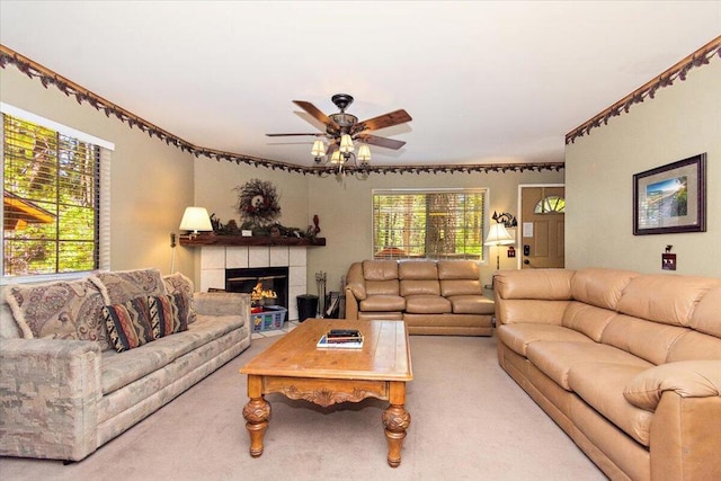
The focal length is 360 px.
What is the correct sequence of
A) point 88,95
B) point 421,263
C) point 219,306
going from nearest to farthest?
point 88,95 → point 219,306 → point 421,263

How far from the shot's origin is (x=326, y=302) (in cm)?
565

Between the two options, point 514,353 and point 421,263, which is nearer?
point 514,353

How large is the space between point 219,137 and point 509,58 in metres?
3.28

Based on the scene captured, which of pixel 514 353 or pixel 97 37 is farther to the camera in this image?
pixel 514 353

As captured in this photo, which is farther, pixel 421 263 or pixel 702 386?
pixel 421 263

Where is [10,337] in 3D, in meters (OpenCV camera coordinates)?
(-2.01, 0.56, 2.07)

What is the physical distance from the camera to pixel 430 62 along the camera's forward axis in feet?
8.06

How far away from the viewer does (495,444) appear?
207 centimetres

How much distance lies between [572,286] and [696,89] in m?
1.70

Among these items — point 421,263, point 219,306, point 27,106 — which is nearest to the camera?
point 27,106

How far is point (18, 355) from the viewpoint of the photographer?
1.86 metres

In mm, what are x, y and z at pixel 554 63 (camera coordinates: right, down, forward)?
(1343, -1222, 2482)

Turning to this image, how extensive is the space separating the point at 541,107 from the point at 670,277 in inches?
71.4

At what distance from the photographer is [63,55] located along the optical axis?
239 cm

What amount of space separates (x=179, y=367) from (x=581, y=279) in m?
3.34

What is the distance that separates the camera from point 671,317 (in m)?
2.11

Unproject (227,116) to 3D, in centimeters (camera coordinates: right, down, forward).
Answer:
(-131, -122, 353)

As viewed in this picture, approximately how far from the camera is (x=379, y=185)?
19.1 feet

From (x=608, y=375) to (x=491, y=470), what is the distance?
0.78 metres

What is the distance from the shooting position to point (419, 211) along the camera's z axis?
5.79m

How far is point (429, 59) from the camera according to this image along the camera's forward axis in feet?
7.91

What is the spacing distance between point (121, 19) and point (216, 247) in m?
3.12
